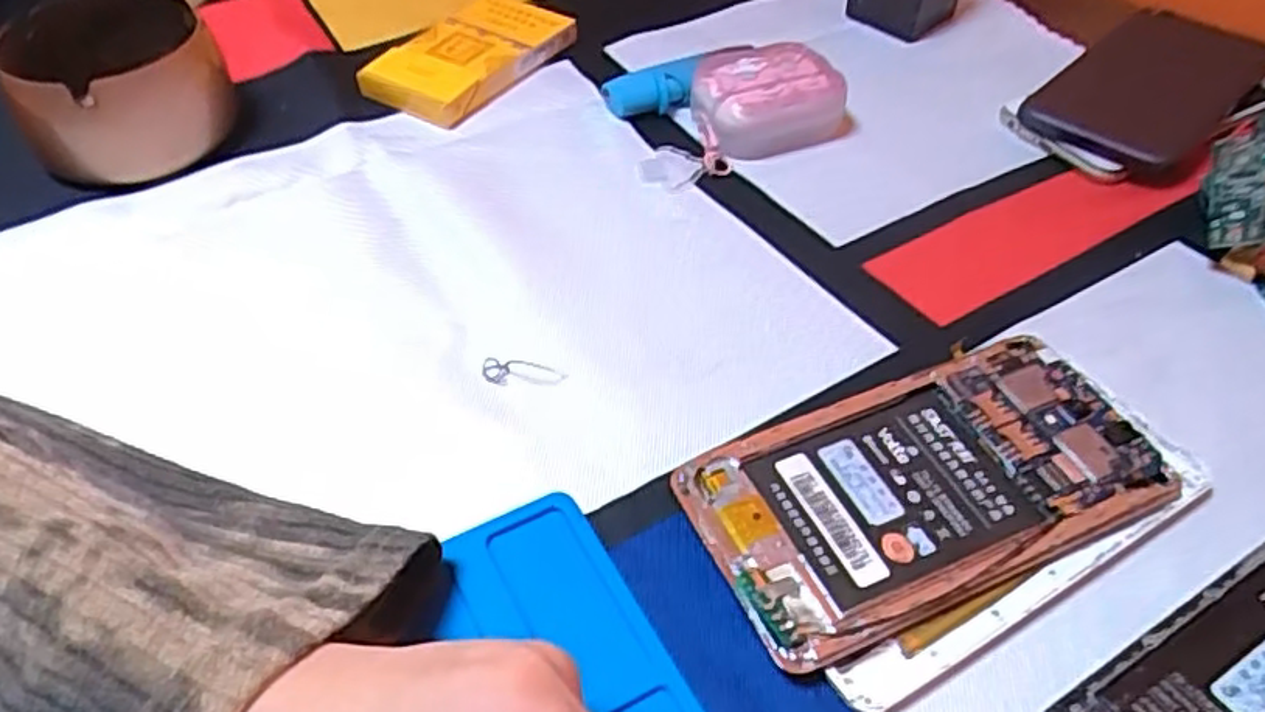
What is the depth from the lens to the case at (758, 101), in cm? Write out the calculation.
Edge pixels: (689, 101), (847, 101)
True size parallel to the image plane ≈ 7.2 cm
Size in the image = 847 − 689 = 158 px
Focal length ≈ 920 px
Depth = focal length × true size ÷ size in the image = 920 × 7.2 ÷ 158 = 41.9 cm
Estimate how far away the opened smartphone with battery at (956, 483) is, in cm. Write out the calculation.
Edge pixels: (727, 583), (1108, 400)
True size parallel to the image plane ≈ 12.8 cm
Size in the image = √((1108 − 727)² + (583 − 400)²) = 423 px
Depth = focal length × true size ÷ size in the image = 920 × 12.8 ÷ 423 = 27.8 cm
